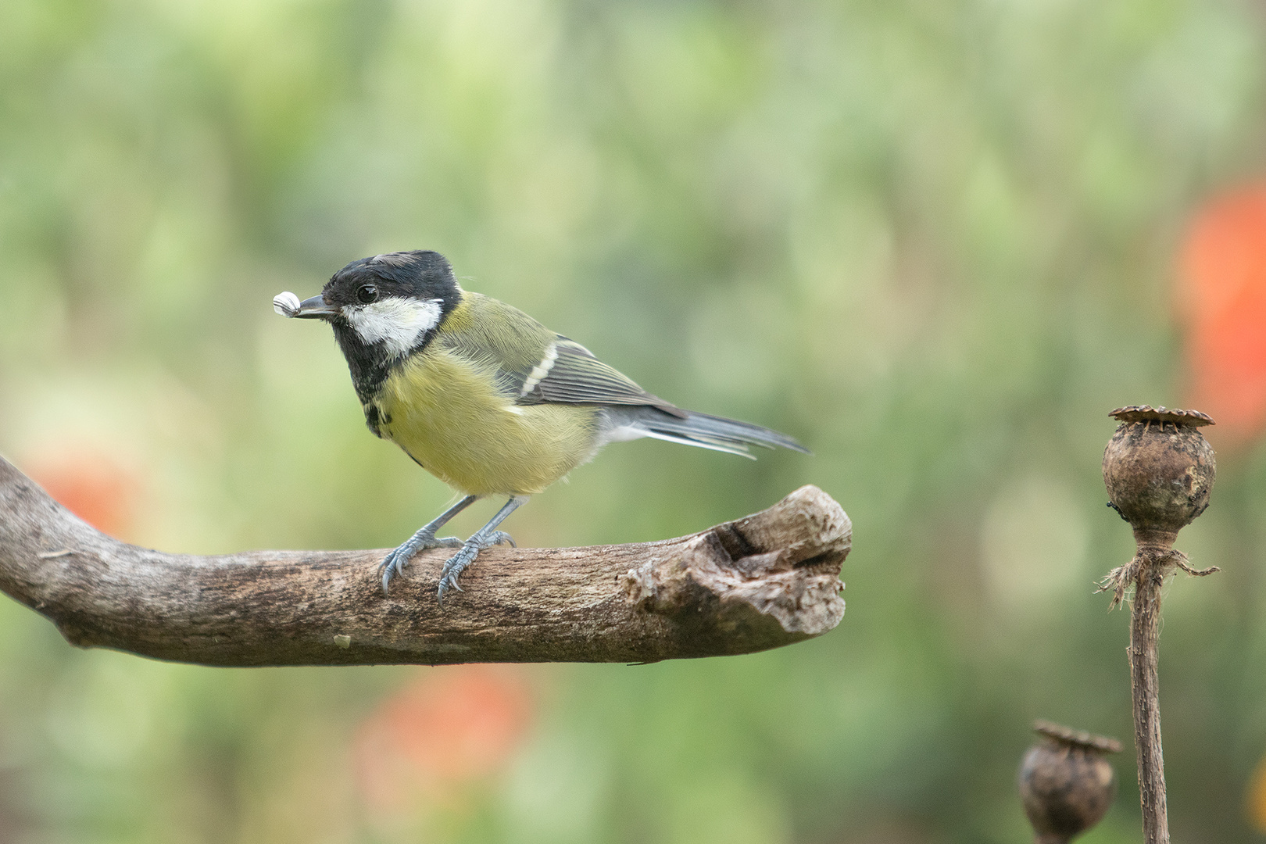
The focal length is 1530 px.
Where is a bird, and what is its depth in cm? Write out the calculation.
Position in the image: (486, 394)
Opposite edges: (273, 306), (806, 451)
Apparent size = √((806 - 273)² + (451 - 306)²) = 552 px
Physical size ≈ 13.3 cm
Distance from the camera = focal length × physical size / apparent size = 1530 × 13.3 / 552 = 36.9 cm
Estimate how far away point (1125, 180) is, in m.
0.46
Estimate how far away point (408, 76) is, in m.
0.52
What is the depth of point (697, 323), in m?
0.52
